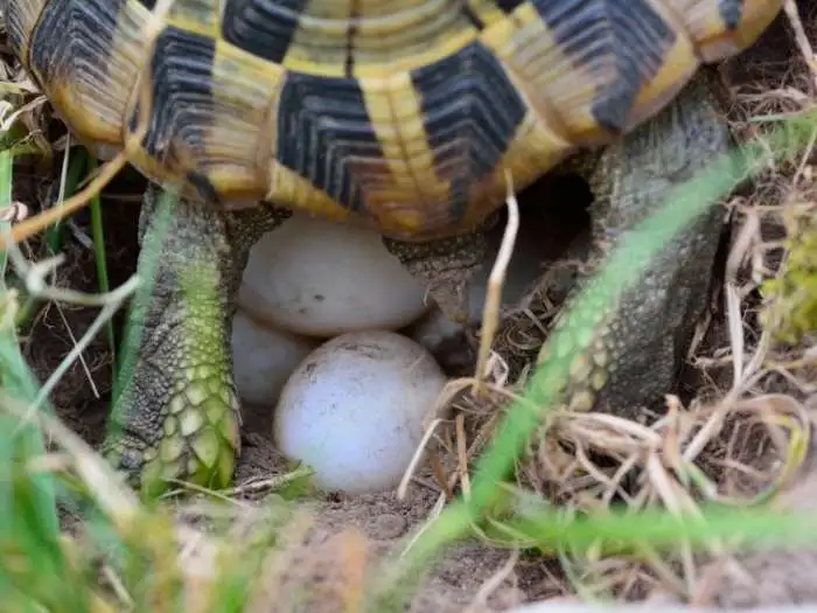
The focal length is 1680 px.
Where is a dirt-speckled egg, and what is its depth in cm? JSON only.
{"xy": [327, 281], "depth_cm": 31.6}
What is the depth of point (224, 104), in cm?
28.9
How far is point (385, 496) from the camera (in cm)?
30.3
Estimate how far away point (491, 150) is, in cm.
28.4
